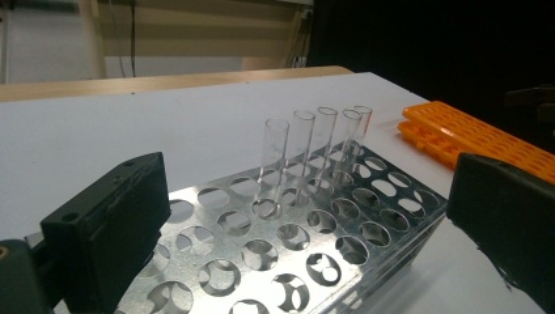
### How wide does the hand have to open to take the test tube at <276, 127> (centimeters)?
1.4 cm

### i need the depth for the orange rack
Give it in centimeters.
40.3 cm

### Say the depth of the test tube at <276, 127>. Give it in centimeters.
17.7 cm

